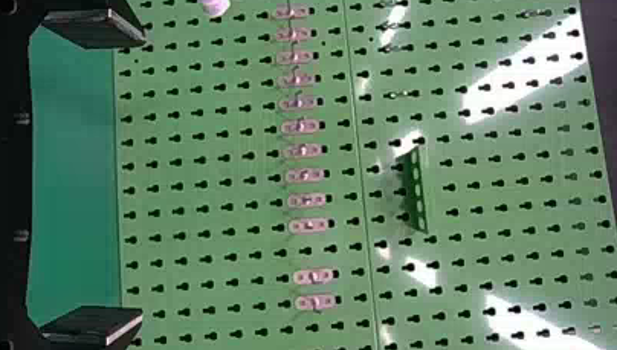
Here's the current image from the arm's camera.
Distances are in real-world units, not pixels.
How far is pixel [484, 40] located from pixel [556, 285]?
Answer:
51.6 cm.
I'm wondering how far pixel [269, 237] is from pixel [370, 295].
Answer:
22.9 cm.
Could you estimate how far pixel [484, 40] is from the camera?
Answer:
69.0 cm.
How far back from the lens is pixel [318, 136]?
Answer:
67.6 cm.
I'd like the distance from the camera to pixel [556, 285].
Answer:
64.2 cm.
